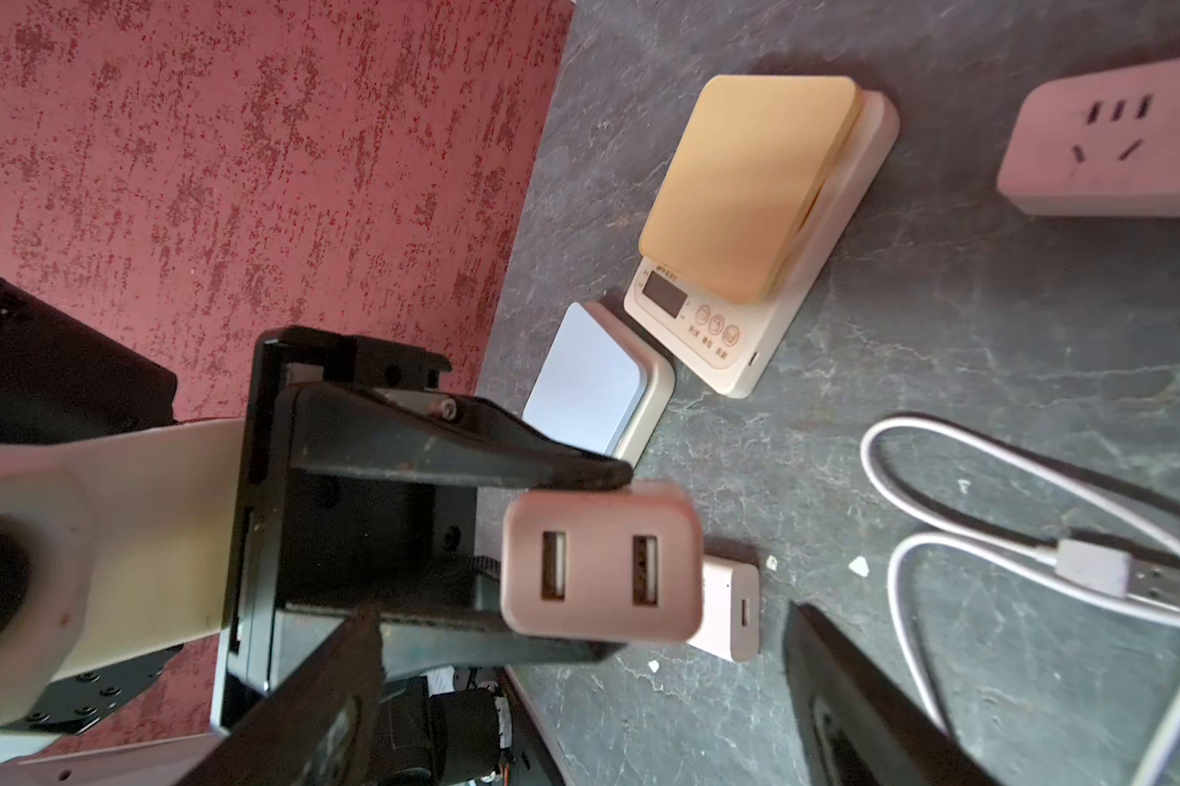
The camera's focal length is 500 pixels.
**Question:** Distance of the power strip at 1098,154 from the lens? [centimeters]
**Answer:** Approximately 18.0 centimeters

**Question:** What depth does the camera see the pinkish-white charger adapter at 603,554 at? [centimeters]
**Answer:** Approximately 9.6 centimeters

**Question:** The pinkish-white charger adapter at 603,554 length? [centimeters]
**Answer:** Approximately 3.9 centimeters

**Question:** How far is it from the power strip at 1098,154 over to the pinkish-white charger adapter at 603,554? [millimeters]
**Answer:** Approximately 227 millimeters

